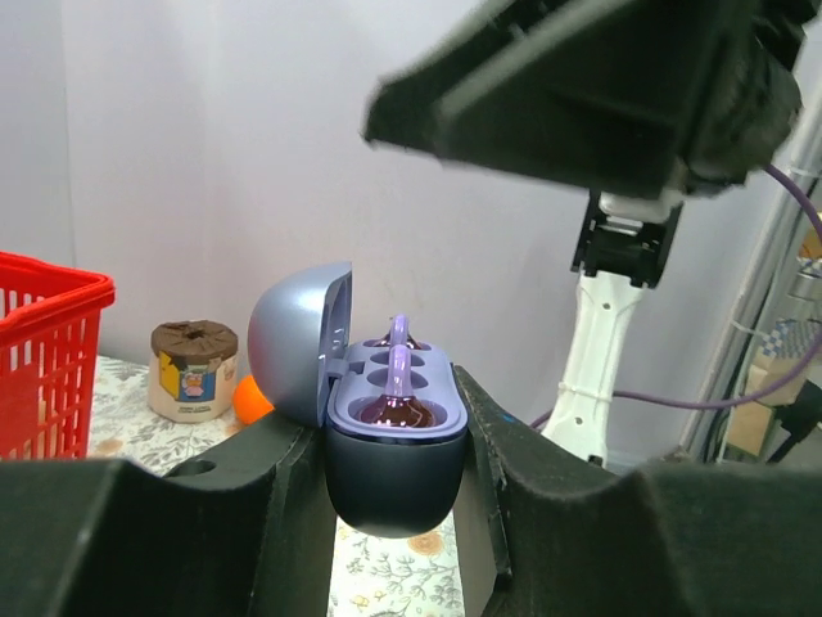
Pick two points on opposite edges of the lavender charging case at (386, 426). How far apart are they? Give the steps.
Physical span ≈ 5.2 cm
Edges: (293, 275), (443, 517)
Span in the image = √((443 - 293)² + (517 - 275)²) = 285 px
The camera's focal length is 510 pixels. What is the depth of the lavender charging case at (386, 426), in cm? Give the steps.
Distance from the camera = focal length · physical span / span in the image = 510 · 5.2 / 285 = 9.3 cm
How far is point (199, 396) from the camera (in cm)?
69.0
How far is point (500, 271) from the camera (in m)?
0.738
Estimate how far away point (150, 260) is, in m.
0.828
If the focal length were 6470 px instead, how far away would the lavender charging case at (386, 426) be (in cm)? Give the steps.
Distance from the camera = focal length · physical span / span in the image = 6470 · 5.2 / 285 = 118.0 cm
